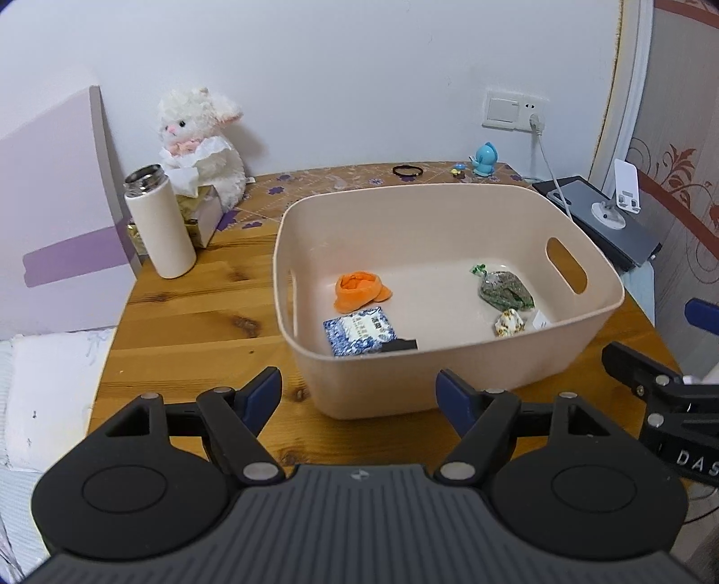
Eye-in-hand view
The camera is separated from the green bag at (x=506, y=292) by 0.36 metres.
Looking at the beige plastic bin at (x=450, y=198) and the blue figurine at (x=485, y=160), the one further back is the blue figurine.
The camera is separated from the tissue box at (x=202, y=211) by 0.45 metres.
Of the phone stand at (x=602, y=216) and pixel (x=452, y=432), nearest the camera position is pixel (x=452, y=432).
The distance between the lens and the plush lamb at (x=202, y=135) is 0.46 metres.
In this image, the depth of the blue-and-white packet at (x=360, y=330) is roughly 0.33 metres.
